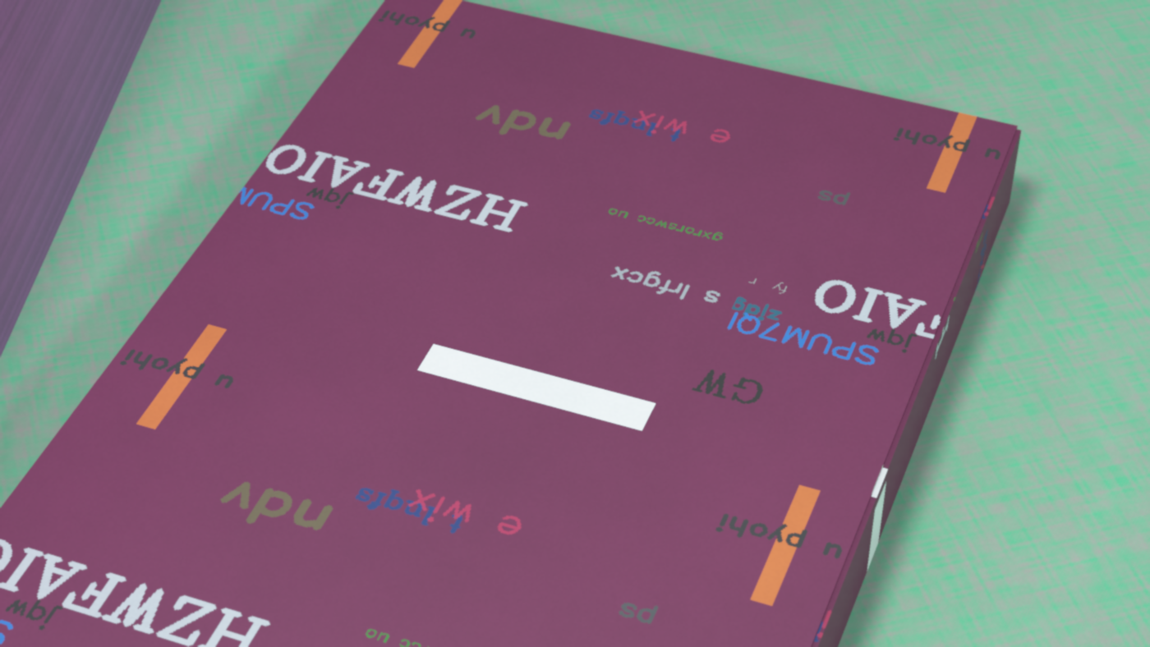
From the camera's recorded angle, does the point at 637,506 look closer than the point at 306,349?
Yes

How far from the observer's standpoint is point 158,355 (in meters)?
0.488

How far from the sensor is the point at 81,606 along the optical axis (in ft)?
1.440

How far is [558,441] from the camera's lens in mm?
470

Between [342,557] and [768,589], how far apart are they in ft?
0.260

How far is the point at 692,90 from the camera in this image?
0.553 metres

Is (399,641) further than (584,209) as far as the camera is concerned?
No

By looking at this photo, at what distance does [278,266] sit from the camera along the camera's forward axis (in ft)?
1.667

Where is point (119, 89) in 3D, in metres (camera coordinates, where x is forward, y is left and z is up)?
(0.588, 0.111, 0.057)

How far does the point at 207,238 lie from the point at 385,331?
4.9 centimetres

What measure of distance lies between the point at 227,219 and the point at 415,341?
57mm

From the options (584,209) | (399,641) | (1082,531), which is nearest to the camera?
(399,641)

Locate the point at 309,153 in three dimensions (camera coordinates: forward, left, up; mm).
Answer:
(536, 59, 38)

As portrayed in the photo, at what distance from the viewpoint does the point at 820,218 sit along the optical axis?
0.520 m

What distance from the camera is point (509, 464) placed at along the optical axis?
46.6cm

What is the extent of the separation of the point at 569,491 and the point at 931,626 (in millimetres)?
75

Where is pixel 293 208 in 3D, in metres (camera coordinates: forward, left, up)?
(0.522, 0.061, 0.025)

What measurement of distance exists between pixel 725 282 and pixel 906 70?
0.387ft

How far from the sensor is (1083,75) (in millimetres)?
595

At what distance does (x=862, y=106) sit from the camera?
0.549m

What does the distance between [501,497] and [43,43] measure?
156 mm

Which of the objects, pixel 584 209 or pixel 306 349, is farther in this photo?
pixel 584 209

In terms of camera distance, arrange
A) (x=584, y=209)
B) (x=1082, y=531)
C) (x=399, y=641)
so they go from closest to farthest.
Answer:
(x=399, y=641)
(x=1082, y=531)
(x=584, y=209)
